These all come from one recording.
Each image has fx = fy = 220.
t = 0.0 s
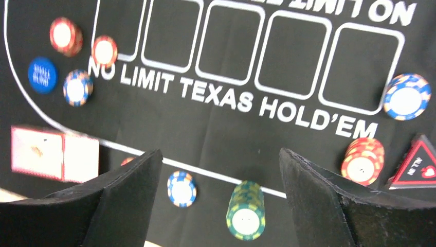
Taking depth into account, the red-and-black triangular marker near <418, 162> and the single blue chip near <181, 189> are 29 cm apart.
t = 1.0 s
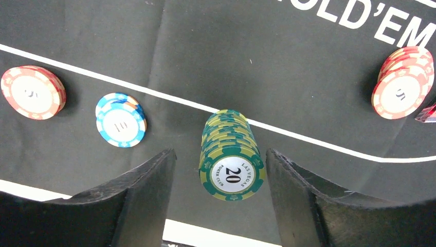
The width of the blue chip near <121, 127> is 4 cm.
